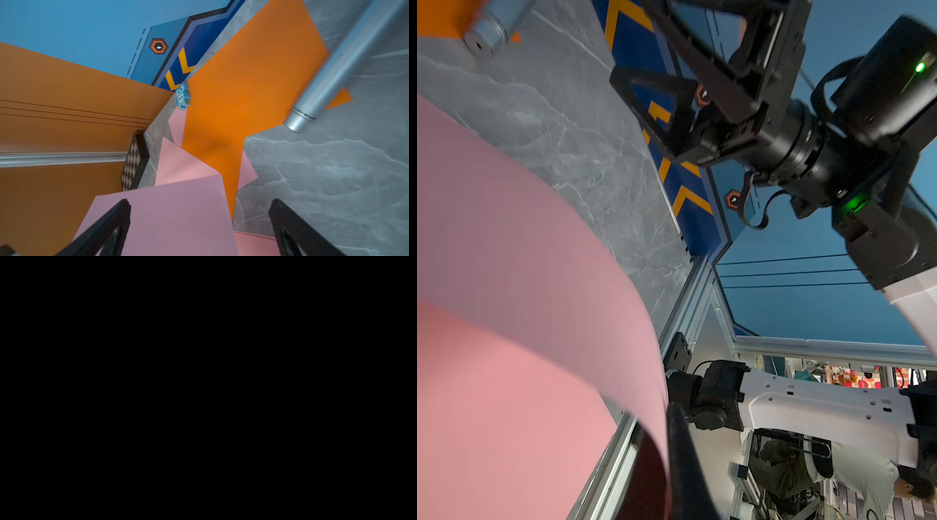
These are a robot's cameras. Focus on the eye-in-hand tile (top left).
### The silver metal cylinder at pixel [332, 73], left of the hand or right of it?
Right, as far as I can tell.

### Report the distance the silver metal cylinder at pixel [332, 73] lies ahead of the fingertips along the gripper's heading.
Roughly 11.1 centimetres ahead of the tips.

